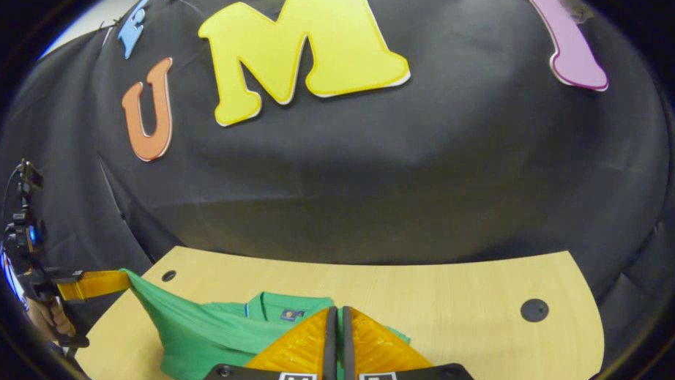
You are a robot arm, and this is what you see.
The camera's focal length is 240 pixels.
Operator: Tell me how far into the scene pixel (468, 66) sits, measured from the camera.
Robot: 23.1 centimeters
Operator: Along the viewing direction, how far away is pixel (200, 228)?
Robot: 53.2 centimeters
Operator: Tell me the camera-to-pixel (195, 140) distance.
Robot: 41.9 centimeters
